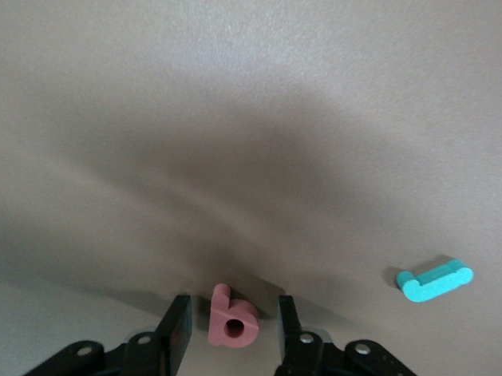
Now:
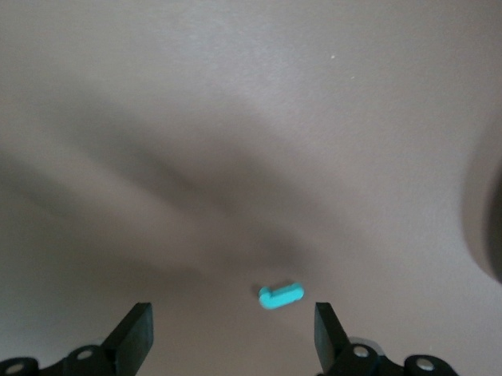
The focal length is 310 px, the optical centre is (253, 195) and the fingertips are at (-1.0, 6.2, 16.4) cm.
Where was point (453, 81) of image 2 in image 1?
out of view
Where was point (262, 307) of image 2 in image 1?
[411, 300]
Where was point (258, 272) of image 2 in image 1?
[389, 249]
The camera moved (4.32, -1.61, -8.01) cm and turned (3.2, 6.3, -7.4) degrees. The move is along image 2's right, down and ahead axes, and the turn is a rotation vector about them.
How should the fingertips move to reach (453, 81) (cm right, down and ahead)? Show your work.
Same point in image 1: out of view, so can't triangulate
Depth by eye ≈ 20.4 cm
Right of the camera ≈ 13.4 cm
Down from the camera ≈ -7.6 cm
Offset = (right, down, depth) - fingertips = (13.4, -7.6, 20.4) - (-1.0, 6.2, 16.4) = (14.4, -13.8, 4.0) cm
Is that point where the fingertips would close? no
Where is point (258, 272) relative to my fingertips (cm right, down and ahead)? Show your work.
Same point in image 1: (389, 249)
Lens distortion: small
With the camera's turn undone = (389, 249) rotated by (-3.2, -6.3, 7.4) degrees = (343, 279)
Disparity in x = 343 - 258 = 85 px
Pixels from centre = 343 - 253 = 90 px
Depth = (focal length * move right - pixels from centre * move ahead) / disparity = (310 * 4.32 - 90 * (-8.01)) / 85 = (1339.2 - (-720.9)) / 85 = 2060.1 / 85 = 24.2 cm
Right of the camera = (x - centre x) * depth / focal length = (258 - 253) * 24.2 / 310 = 0.4 cm
Down from the camera = (y - centre y) * depth / focal length = (272 - 195) * 24.2 / 310 = 6.0 cm
Offset = (right, down, depth) - fingertips = (0.4, 6.0, 24.2) - (-1.0, 6.2, 16.4) = (1.4, -0.2, 7.8) cm
Is that point where the fingertips would close? no
